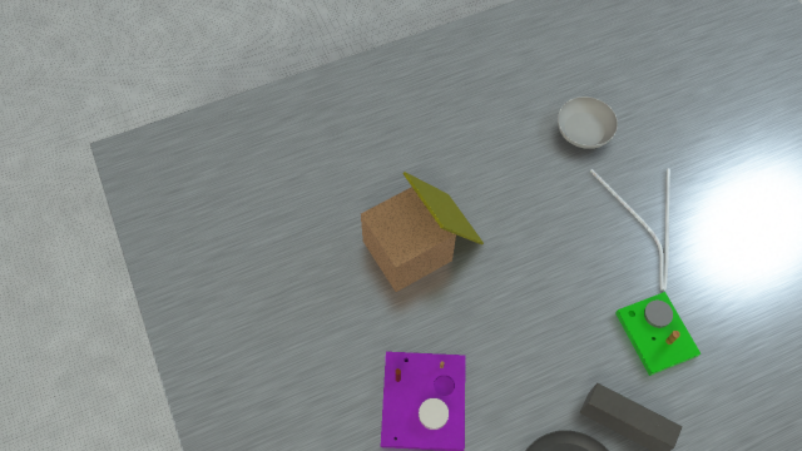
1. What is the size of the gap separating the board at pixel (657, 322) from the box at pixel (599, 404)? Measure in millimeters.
60 mm
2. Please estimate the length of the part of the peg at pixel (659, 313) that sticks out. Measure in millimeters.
8 mm
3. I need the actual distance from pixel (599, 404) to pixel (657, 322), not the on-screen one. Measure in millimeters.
155 mm
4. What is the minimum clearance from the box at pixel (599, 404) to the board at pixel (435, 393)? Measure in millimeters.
148 mm
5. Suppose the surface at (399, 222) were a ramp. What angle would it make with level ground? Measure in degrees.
0°
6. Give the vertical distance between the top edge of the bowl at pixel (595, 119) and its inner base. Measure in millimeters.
21 mm
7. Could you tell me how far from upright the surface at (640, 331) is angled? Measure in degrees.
90°
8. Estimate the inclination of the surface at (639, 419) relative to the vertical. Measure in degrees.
90°
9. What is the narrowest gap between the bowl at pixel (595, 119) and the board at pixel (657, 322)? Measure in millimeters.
238 mm
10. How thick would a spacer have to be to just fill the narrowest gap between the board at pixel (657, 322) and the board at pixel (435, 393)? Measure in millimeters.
217 mm
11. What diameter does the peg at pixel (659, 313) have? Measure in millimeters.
37 mm
